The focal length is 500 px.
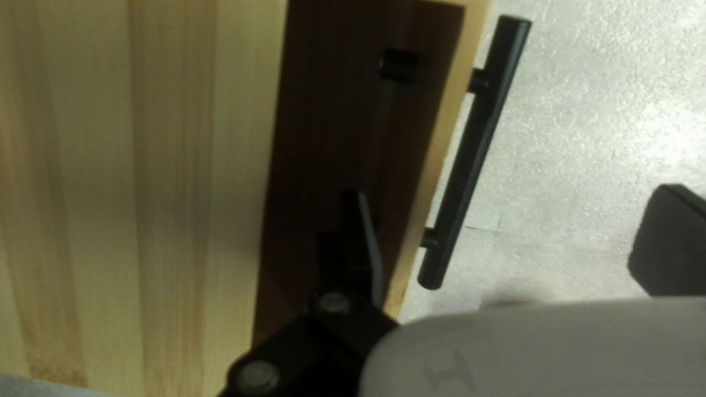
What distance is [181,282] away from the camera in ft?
0.511

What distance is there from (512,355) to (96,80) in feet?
0.384

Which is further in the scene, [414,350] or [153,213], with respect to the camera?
[153,213]

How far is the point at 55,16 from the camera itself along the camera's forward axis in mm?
119

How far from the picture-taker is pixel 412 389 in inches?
2.82

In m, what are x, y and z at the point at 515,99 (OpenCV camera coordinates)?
(0.092, -0.056, 0.287)

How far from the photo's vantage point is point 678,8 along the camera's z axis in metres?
0.260

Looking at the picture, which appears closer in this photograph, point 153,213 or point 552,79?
point 153,213

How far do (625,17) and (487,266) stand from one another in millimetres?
167

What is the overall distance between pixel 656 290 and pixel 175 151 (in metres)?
0.144

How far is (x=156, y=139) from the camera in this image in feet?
0.435

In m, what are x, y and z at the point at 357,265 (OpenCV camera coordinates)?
(0.001, 0.015, 0.113)

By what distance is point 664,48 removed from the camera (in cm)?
27.0

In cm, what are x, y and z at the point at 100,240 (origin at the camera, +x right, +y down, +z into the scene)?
(-7.9, 1.3, 14.9)

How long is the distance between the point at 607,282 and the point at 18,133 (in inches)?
13.54

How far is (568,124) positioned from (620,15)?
60 millimetres

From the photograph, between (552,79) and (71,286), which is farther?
(552,79)

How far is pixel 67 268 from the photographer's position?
155 mm

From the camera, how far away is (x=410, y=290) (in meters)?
0.353

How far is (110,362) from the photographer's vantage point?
0.175m

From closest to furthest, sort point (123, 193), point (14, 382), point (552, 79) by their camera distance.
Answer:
point (123, 193) < point (552, 79) < point (14, 382)

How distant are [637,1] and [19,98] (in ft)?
0.914

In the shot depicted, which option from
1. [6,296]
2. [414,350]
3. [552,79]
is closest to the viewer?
[414,350]
